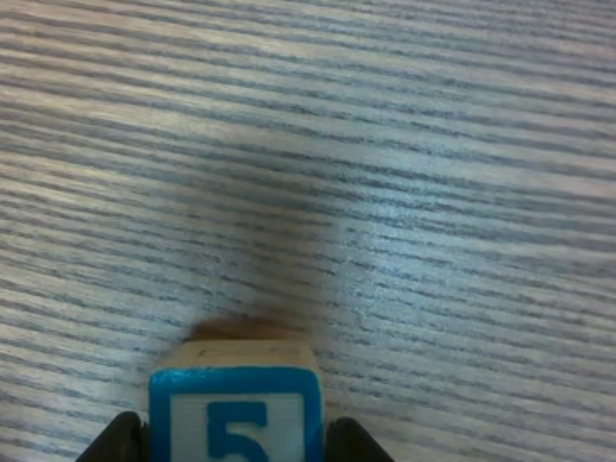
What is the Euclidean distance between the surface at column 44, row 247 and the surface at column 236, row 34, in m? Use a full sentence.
The 3D distance between the surface at column 44, row 247 and the surface at column 236, row 34 comes to 0.066 meters.

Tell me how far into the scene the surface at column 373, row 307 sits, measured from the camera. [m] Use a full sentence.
In this image, the depth of the surface at column 373, row 307 is roughly 0.125 meters.

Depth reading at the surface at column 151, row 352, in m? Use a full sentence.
Along the camera's viewing axis, the surface at column 151, row 352 is 0.122 meters out.

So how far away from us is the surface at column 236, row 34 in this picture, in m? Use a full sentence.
The surface at column 236, row 34 appears at a camera distance of 0.127 meters.

